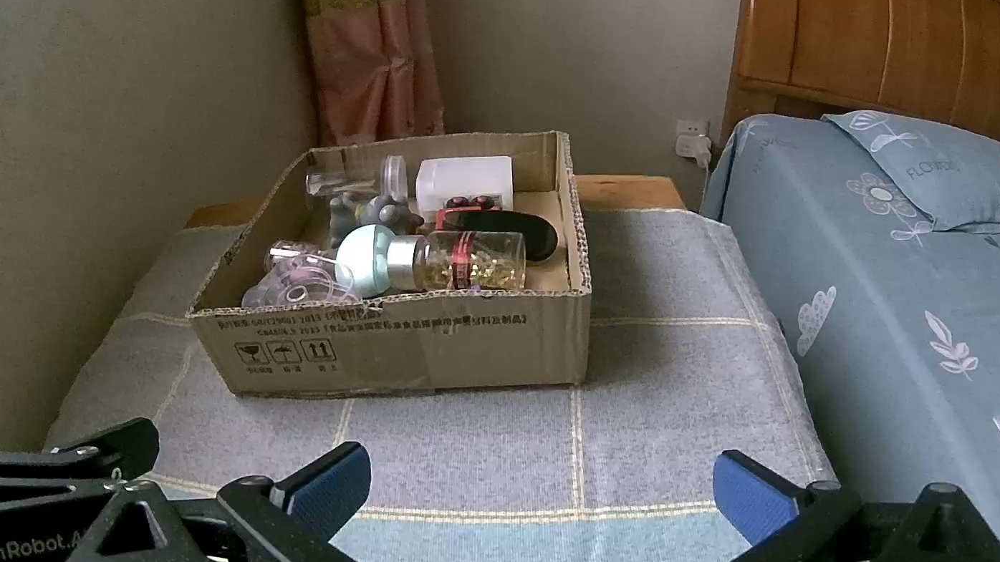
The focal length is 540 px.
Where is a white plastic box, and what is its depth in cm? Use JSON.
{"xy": [464, 180], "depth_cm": 44.1}
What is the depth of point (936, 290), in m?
0.60
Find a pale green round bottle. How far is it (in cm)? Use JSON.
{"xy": [367, 259], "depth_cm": 36.9}
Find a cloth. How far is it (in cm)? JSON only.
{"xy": [577, 422], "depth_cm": 32.3}
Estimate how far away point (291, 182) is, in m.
0.43
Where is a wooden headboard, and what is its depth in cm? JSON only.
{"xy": [905, 23], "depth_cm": 88.2}
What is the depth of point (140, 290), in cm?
41.5
